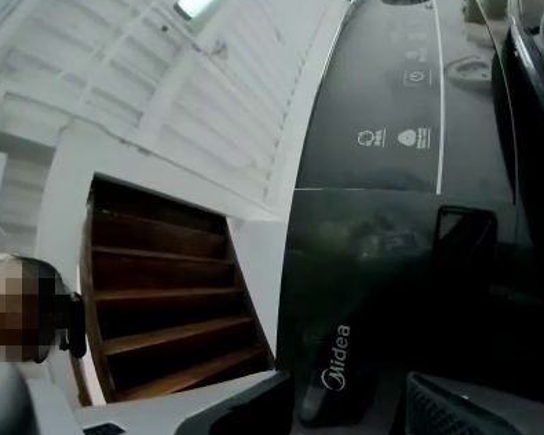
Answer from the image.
At which pixel can you see a wooden staircase, and how far away, in meters? If it isn't there, say can't see it.
Answer: (174, 302), 1.43 meters
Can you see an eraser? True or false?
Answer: False
Estimate how far point (200, 208) lies from point (270, 298) in the physical scene. (Unit: meters)
Answer: 1.10 meters
